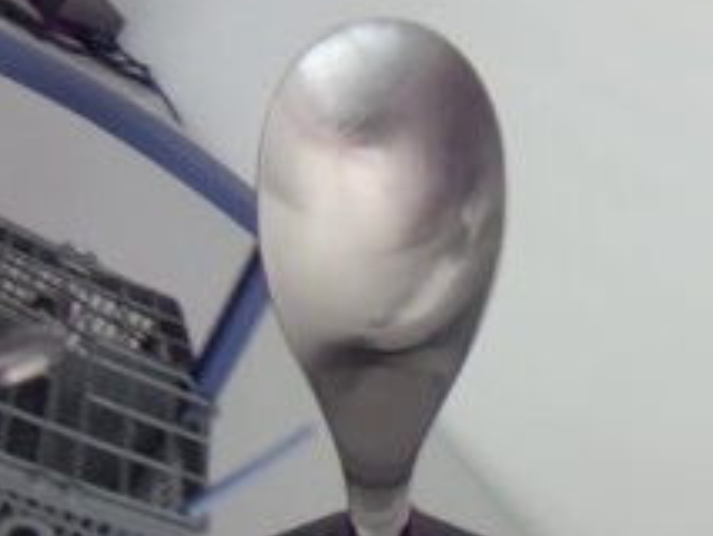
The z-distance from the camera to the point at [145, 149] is 248 millimeters.
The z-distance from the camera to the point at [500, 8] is 788 millimeters.
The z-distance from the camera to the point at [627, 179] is 690 millimeters.
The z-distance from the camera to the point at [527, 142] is 754 millimeters.
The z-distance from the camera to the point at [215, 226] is 816 millimeters.
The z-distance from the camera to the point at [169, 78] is 1081 millimeters.
